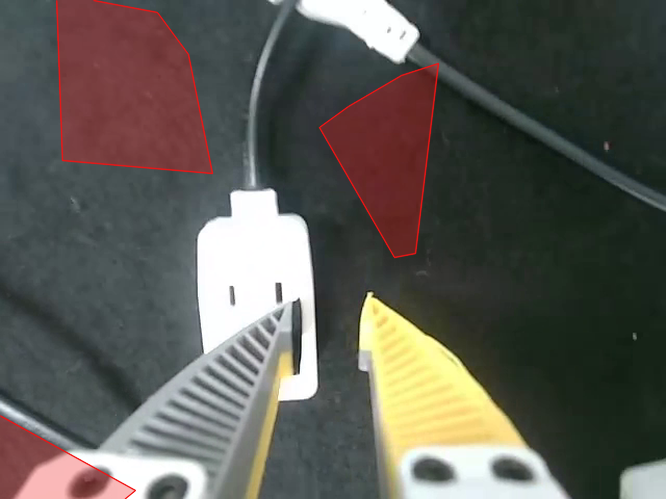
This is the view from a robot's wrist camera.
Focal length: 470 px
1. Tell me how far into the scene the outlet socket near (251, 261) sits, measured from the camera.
4.8 in.
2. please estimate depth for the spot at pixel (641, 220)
4.9 in.
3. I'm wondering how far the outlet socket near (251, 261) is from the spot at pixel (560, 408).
3.9 in.
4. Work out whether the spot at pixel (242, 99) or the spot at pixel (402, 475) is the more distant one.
The spot at pixel (242, 99).
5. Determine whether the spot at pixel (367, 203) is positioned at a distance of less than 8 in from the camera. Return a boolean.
True
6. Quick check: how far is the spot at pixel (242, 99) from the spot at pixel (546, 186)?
3.2 in.
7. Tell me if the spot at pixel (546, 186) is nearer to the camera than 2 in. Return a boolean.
False
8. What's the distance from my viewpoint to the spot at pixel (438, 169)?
4.9 in.
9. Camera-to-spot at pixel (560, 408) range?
5.5 in.
